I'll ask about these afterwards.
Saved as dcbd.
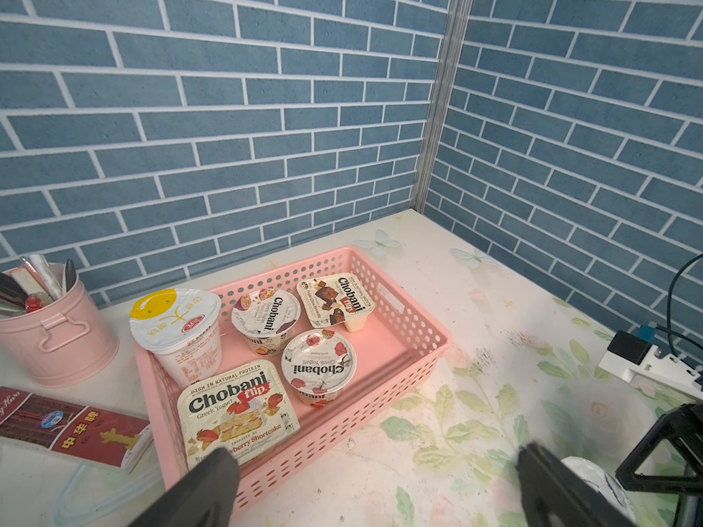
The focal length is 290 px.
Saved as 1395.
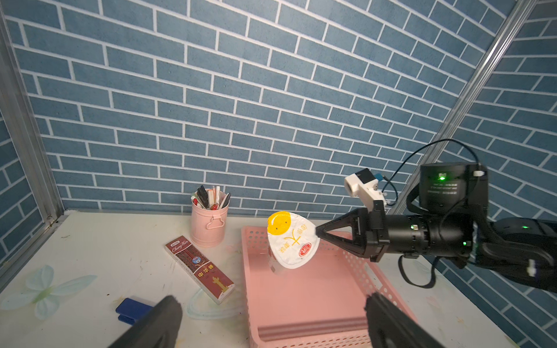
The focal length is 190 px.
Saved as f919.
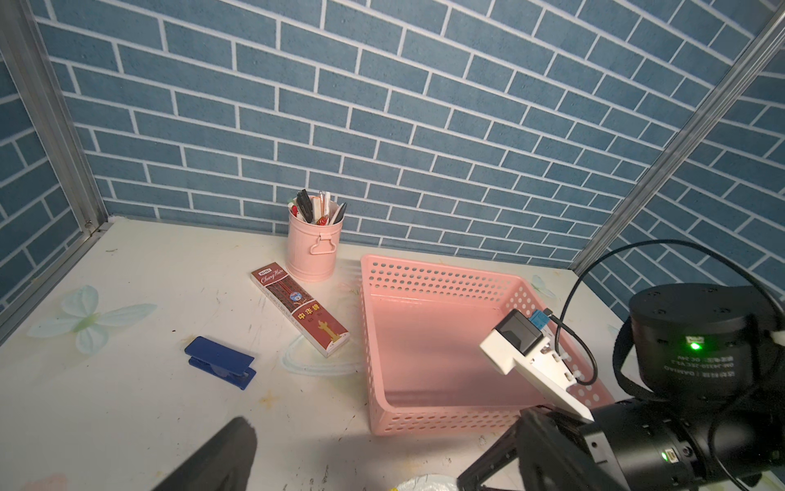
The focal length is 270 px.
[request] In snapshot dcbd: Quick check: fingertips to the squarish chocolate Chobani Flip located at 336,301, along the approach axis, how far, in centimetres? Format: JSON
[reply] {"value_cm": 34.2}
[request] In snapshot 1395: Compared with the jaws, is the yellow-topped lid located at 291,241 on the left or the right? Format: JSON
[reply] {"value": "right"}
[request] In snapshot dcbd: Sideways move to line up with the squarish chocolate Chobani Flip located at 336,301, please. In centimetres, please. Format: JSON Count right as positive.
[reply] {"right_cm": -6.3}
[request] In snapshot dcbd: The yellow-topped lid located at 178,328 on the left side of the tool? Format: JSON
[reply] {"value": true}
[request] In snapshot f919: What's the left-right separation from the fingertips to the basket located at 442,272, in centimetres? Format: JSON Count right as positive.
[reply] {"right_cm": 10.8}
